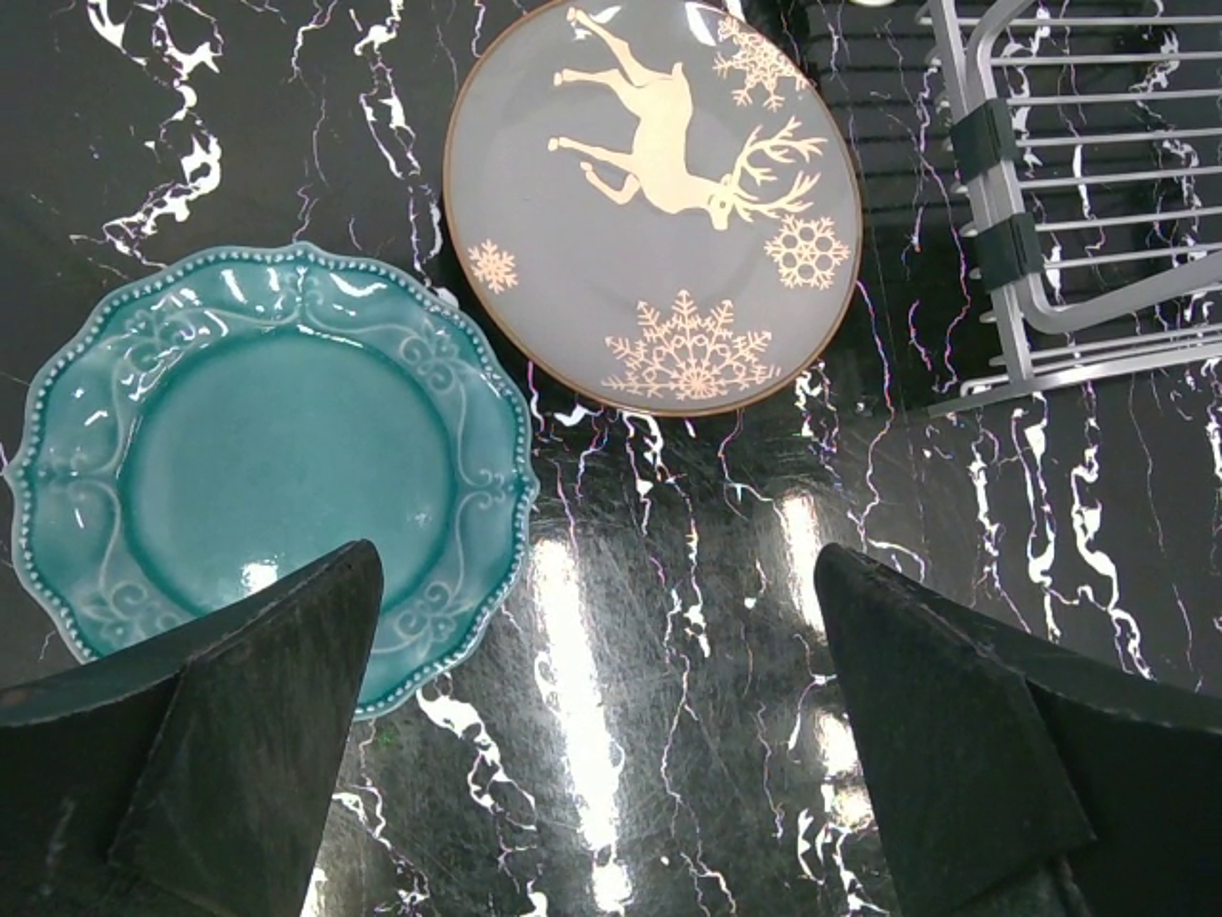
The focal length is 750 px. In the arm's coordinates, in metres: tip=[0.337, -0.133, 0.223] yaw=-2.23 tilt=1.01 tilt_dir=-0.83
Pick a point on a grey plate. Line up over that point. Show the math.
Grey plate: pixel (655, 211)
Going straight down, the gripper lands at: (491, 555)
Error right in the image ≈ 0.076 m
Error up in the image ≈ 0.171 m
Image right, in the arm's axes = (cos(yaw), sin(yaw)) = (cos(-2.23), sin(-2.23)) = (-0.612, -0.790)
Image up, in the arm's axes = (-sin(yaw), cos(yaw)) = (0.790, -0.612)
Move = error right * image right + error up * image up = 0.076 * (-0.612, -0.790) + 0.171 * (0.790, -0.612) = (0.089, -0.165) m
Goal = tip + move = (0.337, -0.133) + (0.089, -0.165) = (0.426, -0.298) m
Distance to move = sqrt(0.089^2 + (-0.165)^2) = 0.187 m
Lined up before moving (within 0.02 m)? 0.187 >= 0.02, so no
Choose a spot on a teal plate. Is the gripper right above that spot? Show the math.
Teal plate: pixel (256, 409)
Going straight down, the gripper lands at: (491, 555)
Error right in the image ≈ -0.102 m
Error up in the image ≈ 0.061 m
Image right, in the arm's axes = (cos(yaw), sin(yaw)) = (cos(-2.23), sin(-2.23)) = (-0.612, -0.790)
Image up, in the arm's axes = (-sin(yaw), cos(yaw)) = (0.790, -0.612)
Move = error right * image right + error up * image up = -0.102 * (-0.612, -0.790) + 0.061 * (0.790, -0.612) = (0.111, 0.043) m
Goal = tip + move = (0.337, -0.133) + (0.111, 0.043) = (0.448, -0.090) m
Distance to move = sqrt(0.111^2 + 0.043^2) = 0.119 m
Lined up (within 0.02 m)? 0.119 >= 0.02, so no
